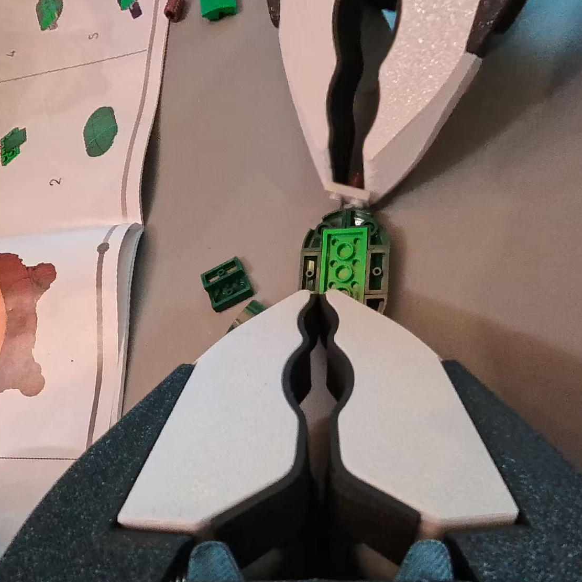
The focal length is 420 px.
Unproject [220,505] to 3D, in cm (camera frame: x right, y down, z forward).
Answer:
(-1.1, 3.4, 6.5)

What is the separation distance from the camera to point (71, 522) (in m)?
0.064

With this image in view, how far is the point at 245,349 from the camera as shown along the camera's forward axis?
101 millimetres

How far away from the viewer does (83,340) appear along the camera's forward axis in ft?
0.542

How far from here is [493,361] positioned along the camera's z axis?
0.423 feet

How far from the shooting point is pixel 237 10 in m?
0.219

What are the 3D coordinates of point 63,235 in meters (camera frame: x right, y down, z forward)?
(-0.092, -0.021, 0.184)

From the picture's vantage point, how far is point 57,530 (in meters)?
0.063

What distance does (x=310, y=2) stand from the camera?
0.136m

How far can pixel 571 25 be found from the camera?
16.7cm

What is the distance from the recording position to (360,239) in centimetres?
14.7

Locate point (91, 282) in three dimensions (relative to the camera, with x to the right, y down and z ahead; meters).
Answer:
(-0.075, -0.002, 0.168)
